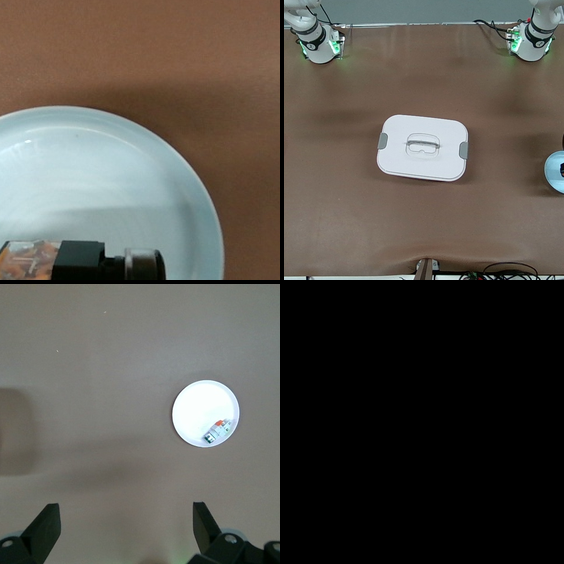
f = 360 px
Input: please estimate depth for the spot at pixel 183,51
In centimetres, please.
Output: Approximately 21.1 centimetres.
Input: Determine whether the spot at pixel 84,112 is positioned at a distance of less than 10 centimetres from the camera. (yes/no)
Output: No.
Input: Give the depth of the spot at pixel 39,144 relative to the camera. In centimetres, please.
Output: I'd say 19.5 centimetres.
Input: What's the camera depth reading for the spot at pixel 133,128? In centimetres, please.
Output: It's roughly 19.1 centimetres from the lens.
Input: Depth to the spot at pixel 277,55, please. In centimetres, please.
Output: It's about 22.0 centimetres away.
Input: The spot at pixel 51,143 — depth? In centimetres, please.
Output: Somewhere near 19.5 centimetres.
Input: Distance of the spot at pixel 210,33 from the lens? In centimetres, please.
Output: Approximately 21.3 centimetres.
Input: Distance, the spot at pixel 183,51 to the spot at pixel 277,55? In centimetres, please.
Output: Close to 5.6 centimetres.
